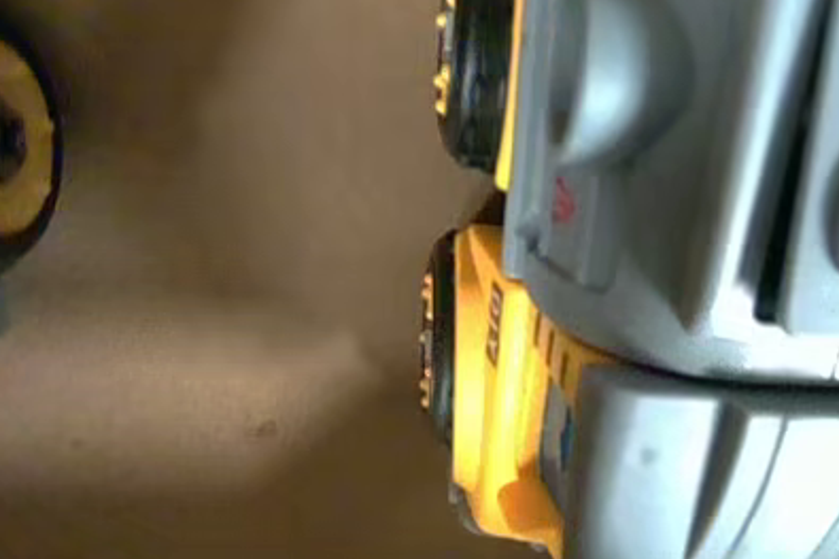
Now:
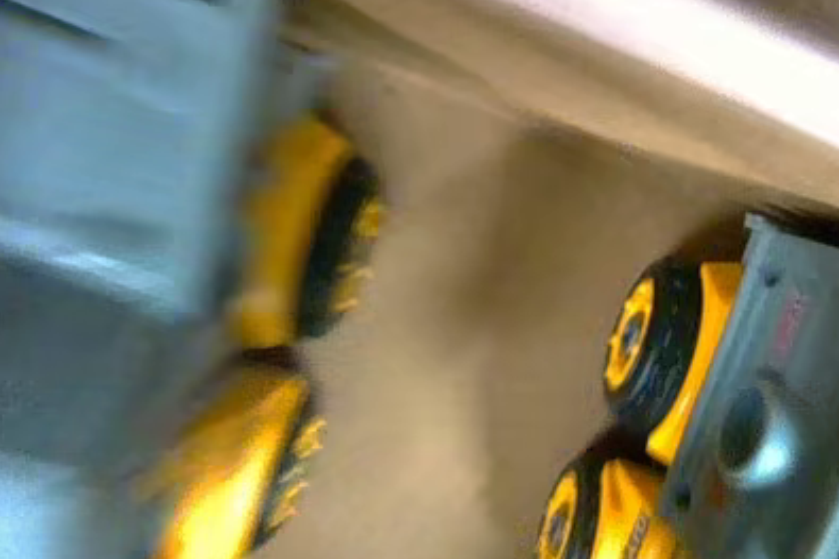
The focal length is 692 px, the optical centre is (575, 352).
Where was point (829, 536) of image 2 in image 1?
moved
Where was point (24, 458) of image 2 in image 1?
out of view
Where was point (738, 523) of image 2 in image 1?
moved
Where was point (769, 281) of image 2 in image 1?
out of view
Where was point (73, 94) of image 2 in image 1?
out of view
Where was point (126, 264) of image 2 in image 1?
out of view
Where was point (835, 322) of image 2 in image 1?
out of view
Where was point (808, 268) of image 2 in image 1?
out of view
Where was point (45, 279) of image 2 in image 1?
out of view
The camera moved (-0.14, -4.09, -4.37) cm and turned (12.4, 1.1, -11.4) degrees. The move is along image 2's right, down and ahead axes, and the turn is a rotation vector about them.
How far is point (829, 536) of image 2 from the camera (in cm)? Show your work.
Match in image 1: it moved, so can't triangulate
Depth ≈ 9.2 cm
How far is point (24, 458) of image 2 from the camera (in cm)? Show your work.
Match in image 1: out of view, so can't triangulate
Depth ≈ 7.9 cm
